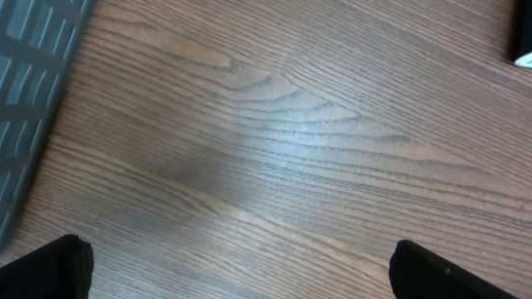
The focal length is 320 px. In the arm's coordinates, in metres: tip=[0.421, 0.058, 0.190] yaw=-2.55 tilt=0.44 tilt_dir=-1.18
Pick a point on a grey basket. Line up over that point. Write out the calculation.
Grey basket: at (9, 11)
Going straight down, the gripper lands at: (217, 172)
Gap right in the image ≈ -0.103 m
Gap up in the image ≈ 0.094 m
Image right, in the arm's axes = (cos(yaw), sin(yaw)) = (cos(-2.55), sin(-2.55)) = (-0.830, -0.558)
Image up, in the arm's axes = (-sin(yaw), cos(yaw)) = (0.558, -0.830)
Move = gap right * image right + gap up * image up = -0.103 * (-0.830, -0.558) + 0.094 * (0.558, -0.830) = (0.138, -0.021) m
Target = tip + move = (0.421, 0.058) + (0.138, -0.021) = (0.559, 0.037) m
Distance to move = sqrt(0.138^2 + (-0.021)^2) = 0.140 m
Lined up before the move (within 0.02 m)? 0.140 >= 0.02, so no
